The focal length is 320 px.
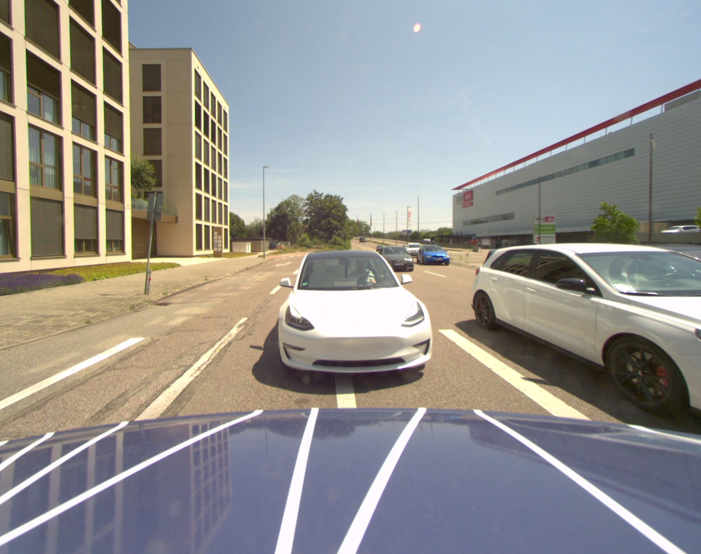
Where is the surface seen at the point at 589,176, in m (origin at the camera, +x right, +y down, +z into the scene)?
(59.25, -25.69, 85.64)

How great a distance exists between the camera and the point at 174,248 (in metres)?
33.0

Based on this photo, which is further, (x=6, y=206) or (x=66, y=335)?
(x=6, y=206)

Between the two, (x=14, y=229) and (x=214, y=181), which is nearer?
(x=14, y=229)

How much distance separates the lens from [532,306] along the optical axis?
445 centimetres

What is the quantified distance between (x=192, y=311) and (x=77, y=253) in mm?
14845

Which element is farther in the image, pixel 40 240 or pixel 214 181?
pixel 214 181

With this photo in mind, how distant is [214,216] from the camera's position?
40122 millimetres

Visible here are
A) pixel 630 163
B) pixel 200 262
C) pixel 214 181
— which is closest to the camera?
pixel 200 262

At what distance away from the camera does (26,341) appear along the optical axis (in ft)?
18.5

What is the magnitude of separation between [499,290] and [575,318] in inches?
58.0

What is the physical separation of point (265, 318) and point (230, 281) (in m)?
8.87

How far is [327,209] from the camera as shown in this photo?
75.7m

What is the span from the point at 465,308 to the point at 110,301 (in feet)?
34.7

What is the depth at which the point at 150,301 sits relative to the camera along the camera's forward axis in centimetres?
961

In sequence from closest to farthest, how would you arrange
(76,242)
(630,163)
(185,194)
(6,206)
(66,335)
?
(66,335) < (6,206) < (76,242) < (185,194) < (630,163)

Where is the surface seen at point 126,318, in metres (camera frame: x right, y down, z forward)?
(-5.96, 1.09, 7.85)

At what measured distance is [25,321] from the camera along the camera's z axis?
682cm

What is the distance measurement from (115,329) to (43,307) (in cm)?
393

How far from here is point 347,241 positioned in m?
76.2

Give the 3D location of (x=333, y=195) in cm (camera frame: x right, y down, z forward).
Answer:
(-487, -2030, 7679)

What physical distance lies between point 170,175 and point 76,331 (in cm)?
3163

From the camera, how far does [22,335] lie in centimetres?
594
